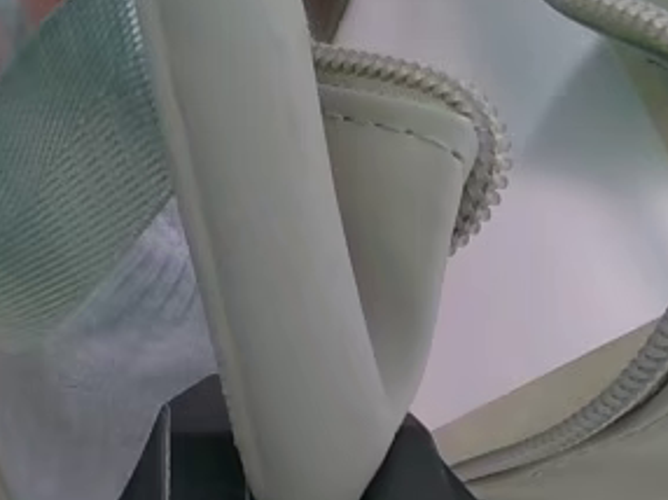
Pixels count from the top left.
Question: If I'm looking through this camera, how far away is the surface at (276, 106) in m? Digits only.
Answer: 0.065

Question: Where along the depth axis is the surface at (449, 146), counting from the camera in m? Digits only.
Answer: 0.083

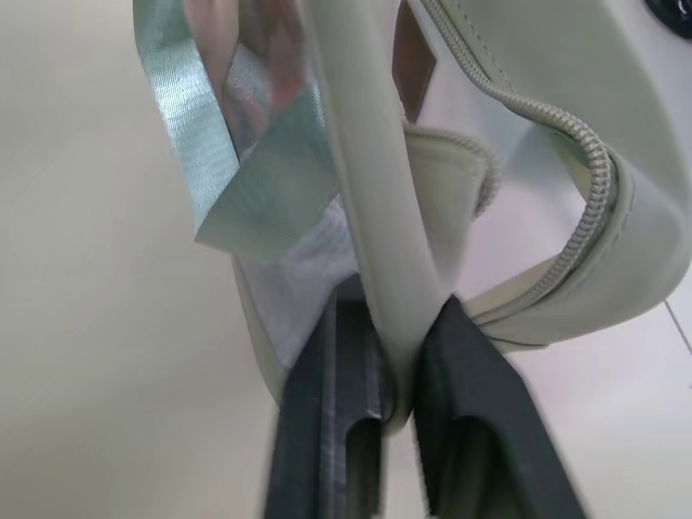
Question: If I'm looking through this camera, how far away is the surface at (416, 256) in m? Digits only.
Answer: 0.067

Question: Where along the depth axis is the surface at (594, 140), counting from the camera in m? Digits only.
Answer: 0.091

